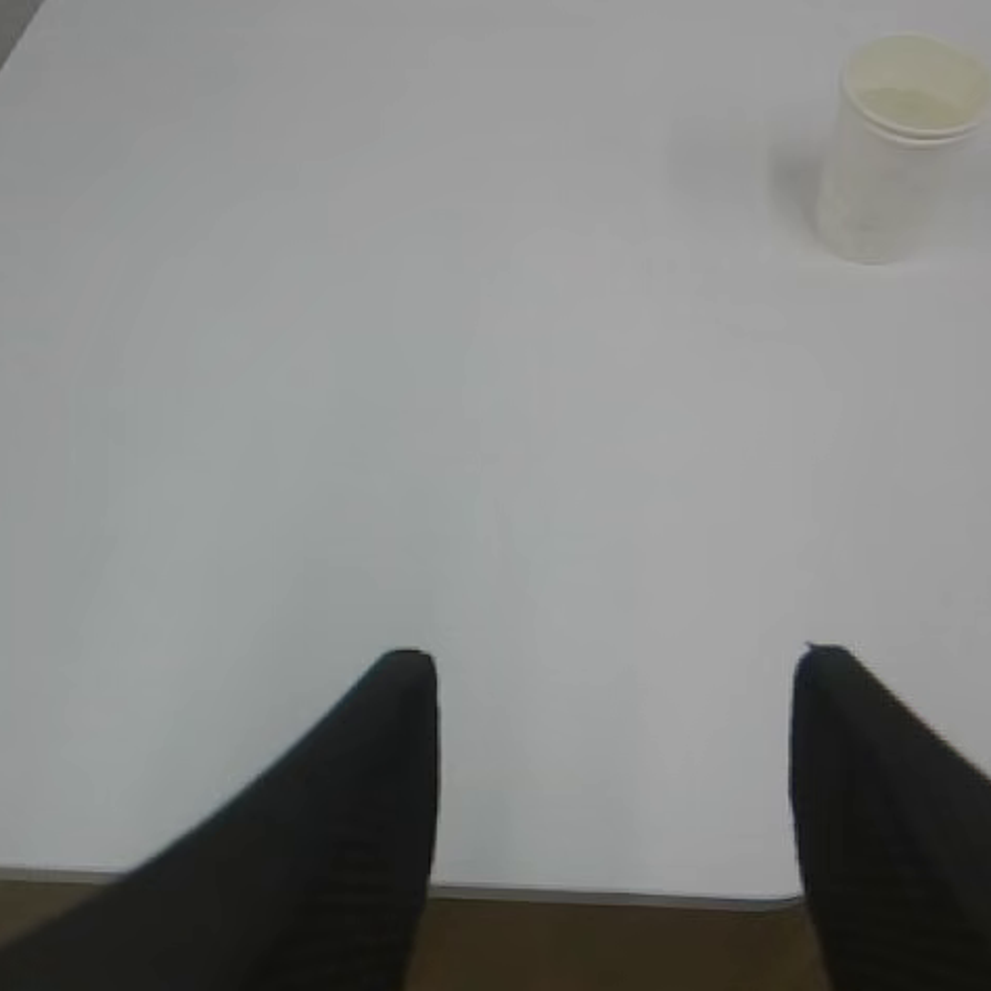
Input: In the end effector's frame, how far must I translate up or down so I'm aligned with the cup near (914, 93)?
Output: up: 0.059 m
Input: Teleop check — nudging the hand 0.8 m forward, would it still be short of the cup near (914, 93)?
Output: no
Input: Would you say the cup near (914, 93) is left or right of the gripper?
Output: right
